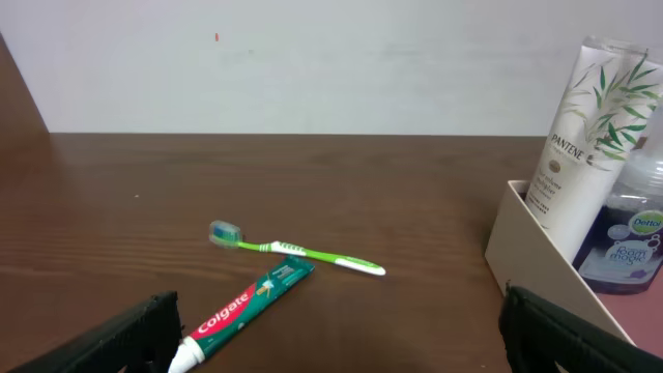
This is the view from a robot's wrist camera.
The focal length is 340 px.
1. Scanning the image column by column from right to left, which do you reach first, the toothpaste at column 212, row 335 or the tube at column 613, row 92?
the tube
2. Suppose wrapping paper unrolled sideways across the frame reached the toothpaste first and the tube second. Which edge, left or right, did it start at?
left
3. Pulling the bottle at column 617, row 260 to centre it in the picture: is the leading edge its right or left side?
left
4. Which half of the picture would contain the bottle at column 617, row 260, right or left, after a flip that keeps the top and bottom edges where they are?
left
